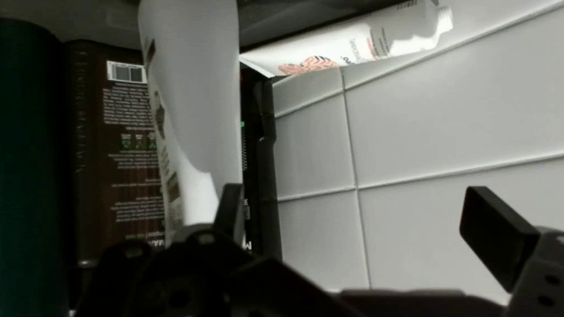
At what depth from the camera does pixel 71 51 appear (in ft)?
0.81

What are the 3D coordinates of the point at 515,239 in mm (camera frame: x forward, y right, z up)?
(127, 72, -25)

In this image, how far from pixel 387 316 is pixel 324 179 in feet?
0.72

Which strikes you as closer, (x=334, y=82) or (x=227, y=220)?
(x=227, y=220)

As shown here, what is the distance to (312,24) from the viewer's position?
25.3 centimetres

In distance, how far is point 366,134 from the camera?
28.3cm

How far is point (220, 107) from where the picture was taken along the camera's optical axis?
18.4cm

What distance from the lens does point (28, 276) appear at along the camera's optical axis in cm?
19.7

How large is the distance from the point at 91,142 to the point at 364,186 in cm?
17.8

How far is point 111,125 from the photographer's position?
0.819 feet

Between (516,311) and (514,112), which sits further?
(514,112)

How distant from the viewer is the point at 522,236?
0.12m

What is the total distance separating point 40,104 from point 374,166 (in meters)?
0.21

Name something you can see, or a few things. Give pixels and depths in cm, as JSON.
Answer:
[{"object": "brown bottle", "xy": [113, 152], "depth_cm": 24.8}, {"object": "tube", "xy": [356, 41], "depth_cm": 24.0}]

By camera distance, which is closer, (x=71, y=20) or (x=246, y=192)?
(x=71, y=20)

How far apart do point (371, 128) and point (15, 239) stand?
0.22 metres

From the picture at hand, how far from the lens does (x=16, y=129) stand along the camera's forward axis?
0.695ft

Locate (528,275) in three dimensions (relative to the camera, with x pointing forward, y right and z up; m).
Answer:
(0.093, 0.056, -0.027)
